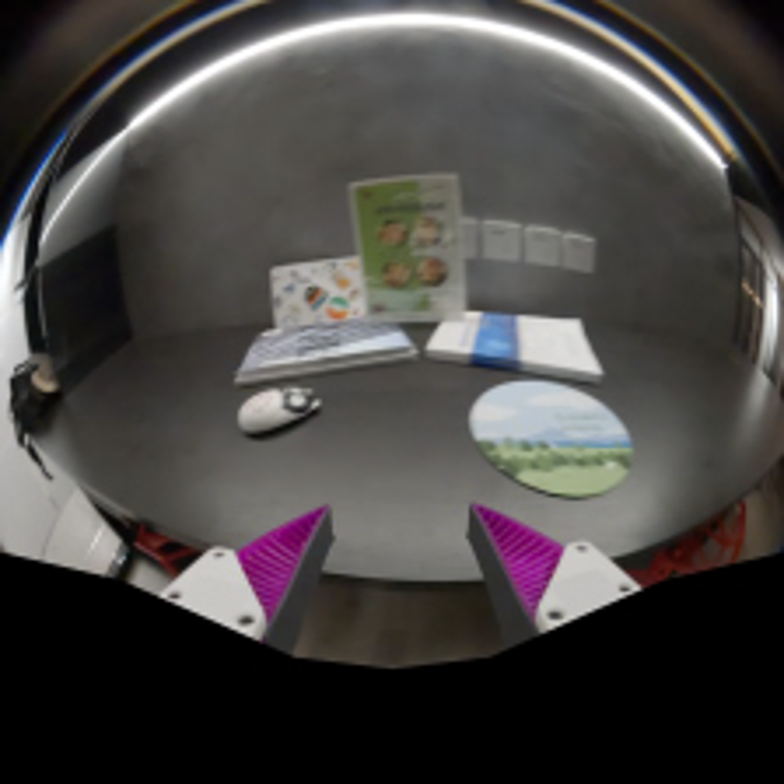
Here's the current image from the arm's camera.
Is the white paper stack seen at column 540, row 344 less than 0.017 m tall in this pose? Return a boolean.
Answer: false
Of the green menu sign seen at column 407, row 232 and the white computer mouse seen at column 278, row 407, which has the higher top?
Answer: the green menu sign
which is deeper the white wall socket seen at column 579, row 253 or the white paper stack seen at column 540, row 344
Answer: the white wall socket
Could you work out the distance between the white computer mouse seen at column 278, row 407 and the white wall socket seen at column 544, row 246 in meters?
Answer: 0.647 m
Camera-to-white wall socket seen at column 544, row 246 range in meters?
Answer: 0.587 m
